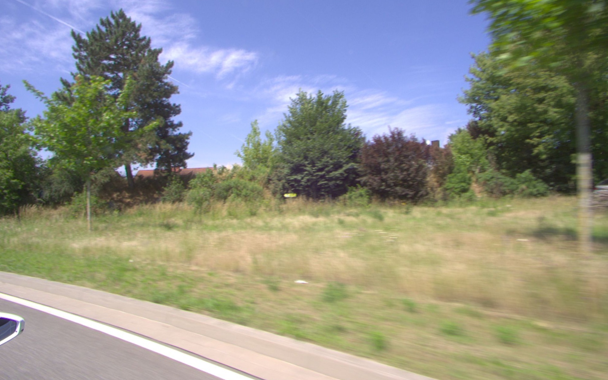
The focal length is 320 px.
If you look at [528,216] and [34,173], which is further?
[34,173]

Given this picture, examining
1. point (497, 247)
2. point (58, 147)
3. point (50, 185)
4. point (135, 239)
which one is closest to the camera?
point (497, 247)

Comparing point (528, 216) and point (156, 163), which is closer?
point (528, 216)

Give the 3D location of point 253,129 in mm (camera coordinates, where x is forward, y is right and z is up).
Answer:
(24137, -3858, 4437)

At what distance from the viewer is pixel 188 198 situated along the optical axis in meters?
20.7

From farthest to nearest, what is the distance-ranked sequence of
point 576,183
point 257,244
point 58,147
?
point 576,183
point 58,147
point 257,244

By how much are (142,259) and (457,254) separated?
6.61m

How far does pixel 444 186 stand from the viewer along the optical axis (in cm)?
1928

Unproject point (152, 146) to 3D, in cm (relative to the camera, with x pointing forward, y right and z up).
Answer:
(2124, -1019, 282)

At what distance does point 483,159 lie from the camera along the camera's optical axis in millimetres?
24206

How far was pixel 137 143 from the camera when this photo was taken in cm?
2073

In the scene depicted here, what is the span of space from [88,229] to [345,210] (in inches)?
466

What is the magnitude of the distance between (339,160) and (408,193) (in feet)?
16.0

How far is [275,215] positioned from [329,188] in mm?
6210

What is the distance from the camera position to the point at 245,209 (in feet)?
61.1

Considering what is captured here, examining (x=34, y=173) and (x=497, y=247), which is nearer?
(x=497, y=247)

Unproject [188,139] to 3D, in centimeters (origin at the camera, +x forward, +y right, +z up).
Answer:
(2258, -820, 345)

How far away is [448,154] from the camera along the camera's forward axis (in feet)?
73.1

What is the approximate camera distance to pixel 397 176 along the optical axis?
19.1 meters

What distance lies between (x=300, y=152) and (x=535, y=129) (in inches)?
609

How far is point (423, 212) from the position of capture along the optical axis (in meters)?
15.5

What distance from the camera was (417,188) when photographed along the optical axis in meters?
19.3

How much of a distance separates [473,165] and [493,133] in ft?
14.2
